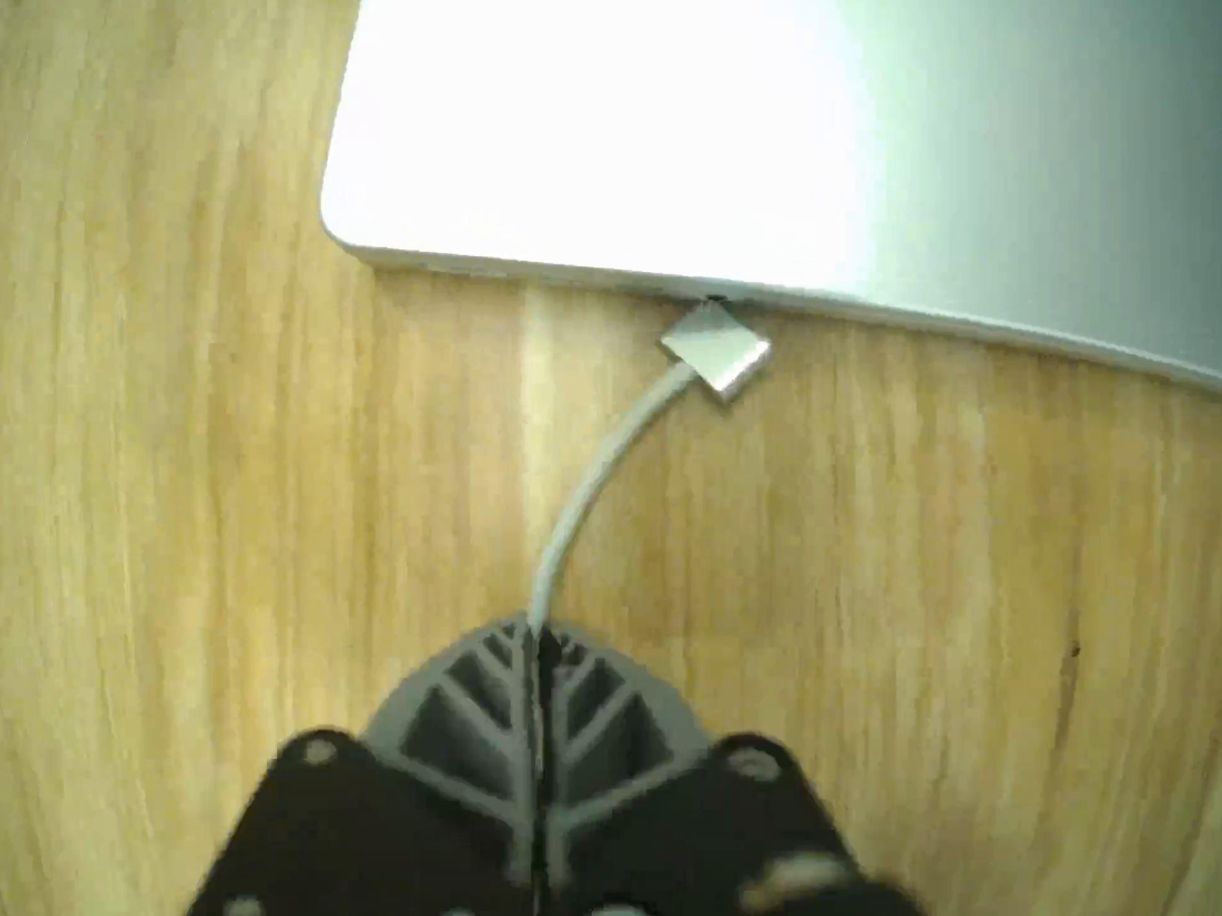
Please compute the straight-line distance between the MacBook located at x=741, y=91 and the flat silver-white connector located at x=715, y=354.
approximately 4.6 centimetres
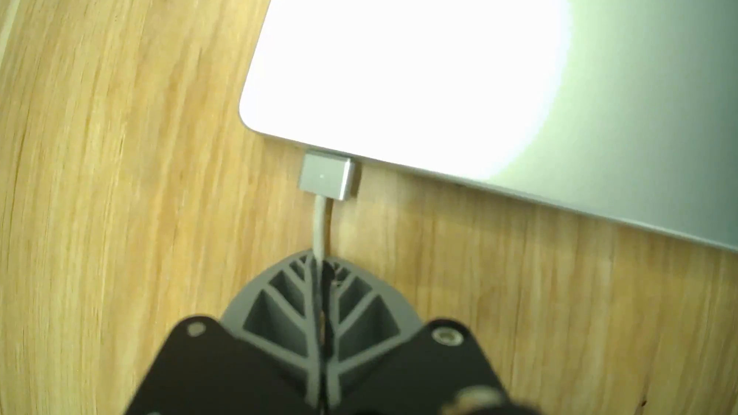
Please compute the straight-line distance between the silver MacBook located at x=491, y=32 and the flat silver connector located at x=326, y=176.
approximately 6.7 centimetres
